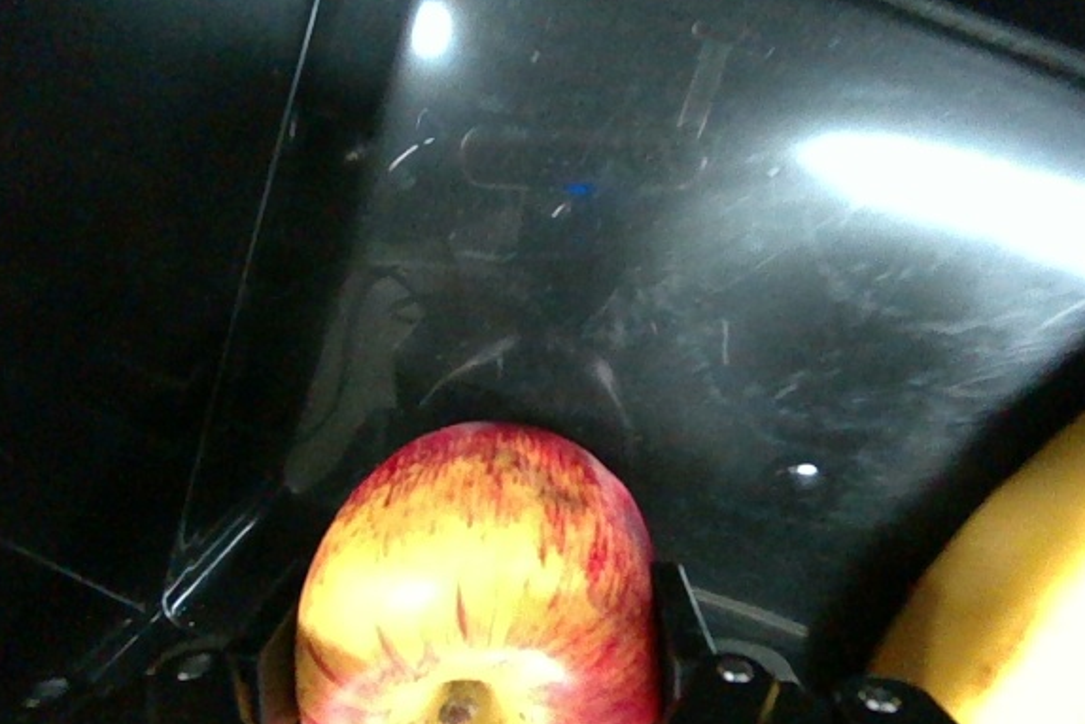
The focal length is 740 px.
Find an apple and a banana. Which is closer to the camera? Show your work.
Apple: at (477, 636), depth ≈ 11.7 cm
Banana: at (1010, 628), depth ≈ 15.2 cm
Depths: 11.7 < 15.2
Closer to the camera: apple
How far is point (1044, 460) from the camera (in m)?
0.167
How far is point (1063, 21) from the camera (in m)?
0.152
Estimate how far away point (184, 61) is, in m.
0.134
